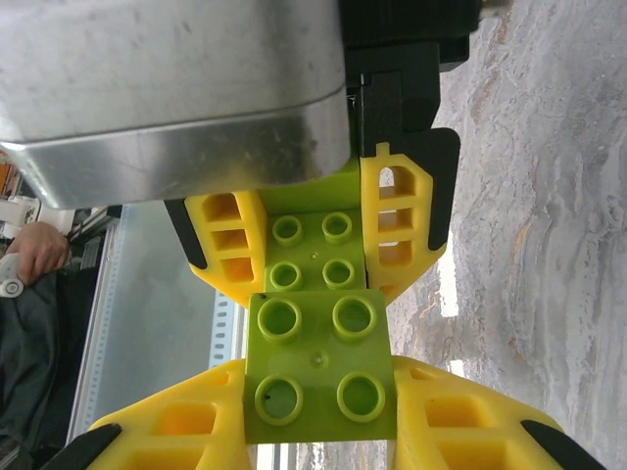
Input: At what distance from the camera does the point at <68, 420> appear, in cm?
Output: 89.2 cm
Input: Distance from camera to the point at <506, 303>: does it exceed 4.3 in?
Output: yep
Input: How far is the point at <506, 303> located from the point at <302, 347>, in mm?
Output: 168 mm
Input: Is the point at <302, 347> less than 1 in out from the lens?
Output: nope
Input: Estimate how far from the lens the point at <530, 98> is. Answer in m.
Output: 0.226 m
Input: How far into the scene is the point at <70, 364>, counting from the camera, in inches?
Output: 36.7 in
